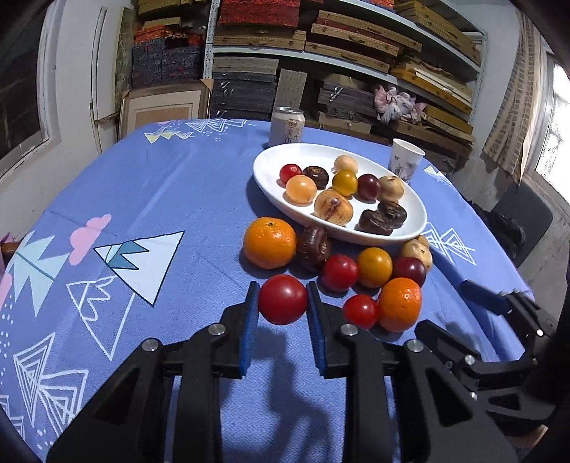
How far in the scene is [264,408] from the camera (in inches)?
4.35

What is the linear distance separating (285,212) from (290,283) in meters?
0.12

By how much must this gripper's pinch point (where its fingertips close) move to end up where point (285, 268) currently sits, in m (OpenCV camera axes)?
(0.004, -0.004, 0.072)

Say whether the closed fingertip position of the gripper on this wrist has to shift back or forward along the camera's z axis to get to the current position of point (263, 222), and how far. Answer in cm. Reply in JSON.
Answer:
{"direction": "forward", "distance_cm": 5.6}

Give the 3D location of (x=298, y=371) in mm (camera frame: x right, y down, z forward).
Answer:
(12, 97, 134)

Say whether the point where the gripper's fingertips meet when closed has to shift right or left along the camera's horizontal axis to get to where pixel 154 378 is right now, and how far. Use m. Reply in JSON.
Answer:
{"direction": "left", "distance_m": 0.041}

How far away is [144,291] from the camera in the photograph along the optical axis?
16.1cm

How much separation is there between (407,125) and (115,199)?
1.45 meters

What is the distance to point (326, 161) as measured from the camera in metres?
0.38

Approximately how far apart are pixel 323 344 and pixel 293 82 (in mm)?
1397

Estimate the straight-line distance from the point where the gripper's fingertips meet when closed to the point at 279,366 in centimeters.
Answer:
5.8

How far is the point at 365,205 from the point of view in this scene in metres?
0.30

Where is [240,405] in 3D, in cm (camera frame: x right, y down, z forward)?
(-2.7, 11.1, 11.0)

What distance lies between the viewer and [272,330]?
15.6cm

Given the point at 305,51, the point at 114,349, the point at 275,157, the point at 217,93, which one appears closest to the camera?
the point at 114,349

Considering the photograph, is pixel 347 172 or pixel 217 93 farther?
pixel 217 93

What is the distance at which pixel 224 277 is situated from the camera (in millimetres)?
187

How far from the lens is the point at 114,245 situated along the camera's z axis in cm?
18.9

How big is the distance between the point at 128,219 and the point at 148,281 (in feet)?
0.34

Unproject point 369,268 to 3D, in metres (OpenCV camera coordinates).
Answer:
(0.078, 0.029, 0.181)

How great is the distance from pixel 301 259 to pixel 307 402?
11.7 centimetres

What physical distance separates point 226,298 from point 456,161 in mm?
1919

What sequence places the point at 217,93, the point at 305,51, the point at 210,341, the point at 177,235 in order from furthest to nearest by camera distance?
the point at 217,93 → the point at 305,51 → the point at 177,235 → the point at 210,341

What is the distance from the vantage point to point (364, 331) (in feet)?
0.25

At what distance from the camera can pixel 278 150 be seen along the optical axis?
1.107 ft

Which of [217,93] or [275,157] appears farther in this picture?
[217,93]

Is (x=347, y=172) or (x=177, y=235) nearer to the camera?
(x=177, y=235)
